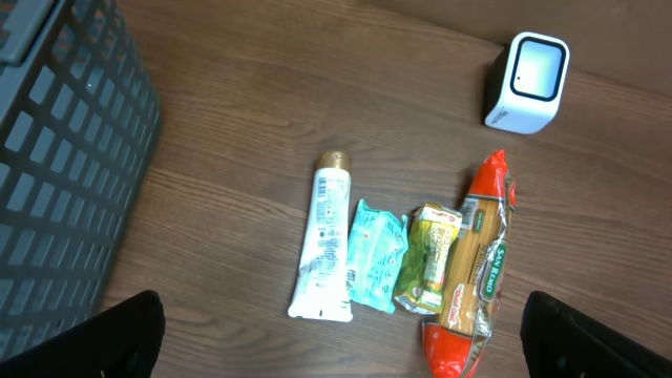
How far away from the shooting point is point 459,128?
53.4 centimetres

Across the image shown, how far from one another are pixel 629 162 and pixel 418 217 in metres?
0.395

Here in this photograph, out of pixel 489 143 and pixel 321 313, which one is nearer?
pixel 321 313

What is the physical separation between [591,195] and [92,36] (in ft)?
2.172

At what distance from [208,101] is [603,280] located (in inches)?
24.97

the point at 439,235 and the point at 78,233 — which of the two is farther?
the point at 439,235

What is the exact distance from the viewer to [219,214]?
1.497 feet

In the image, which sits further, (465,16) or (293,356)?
(465,16)

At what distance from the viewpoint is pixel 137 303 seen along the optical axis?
0.279 ft

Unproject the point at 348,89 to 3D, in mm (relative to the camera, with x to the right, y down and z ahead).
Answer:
(17, -156, 531)

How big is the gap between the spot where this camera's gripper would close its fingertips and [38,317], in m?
0.317

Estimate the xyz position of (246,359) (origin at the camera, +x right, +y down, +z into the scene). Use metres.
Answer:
(-0.111, 0.207, 0.413)

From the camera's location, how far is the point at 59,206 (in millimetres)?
276

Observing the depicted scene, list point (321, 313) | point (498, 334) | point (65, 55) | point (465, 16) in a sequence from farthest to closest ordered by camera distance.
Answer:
point (465, 16)
point (498, 334)
point (321, 313)
point (65, 55)

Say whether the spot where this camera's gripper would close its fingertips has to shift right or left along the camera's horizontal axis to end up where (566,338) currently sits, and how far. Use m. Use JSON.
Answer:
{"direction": "right", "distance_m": 0.050}

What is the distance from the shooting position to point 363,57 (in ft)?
1.808

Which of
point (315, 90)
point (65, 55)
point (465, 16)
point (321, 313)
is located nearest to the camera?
point (65, 55)

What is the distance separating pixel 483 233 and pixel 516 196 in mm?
114

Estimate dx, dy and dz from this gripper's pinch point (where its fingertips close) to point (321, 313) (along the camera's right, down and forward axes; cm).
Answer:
(-1.8, 11.5, 31.4)

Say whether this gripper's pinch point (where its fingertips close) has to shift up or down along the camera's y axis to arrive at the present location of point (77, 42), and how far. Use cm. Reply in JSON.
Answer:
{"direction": "up", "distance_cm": 14.5}

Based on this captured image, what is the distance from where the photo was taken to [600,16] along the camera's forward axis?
0.500 m

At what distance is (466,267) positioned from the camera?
0.437 meters

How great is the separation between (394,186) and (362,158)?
6.2 centimetres

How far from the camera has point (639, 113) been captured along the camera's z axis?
0.583 meters

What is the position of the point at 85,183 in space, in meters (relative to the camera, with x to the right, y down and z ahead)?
(-0.228, -0.006, 0.306)

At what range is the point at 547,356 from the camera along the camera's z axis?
78 millimetres

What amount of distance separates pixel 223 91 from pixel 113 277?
0.951 feet
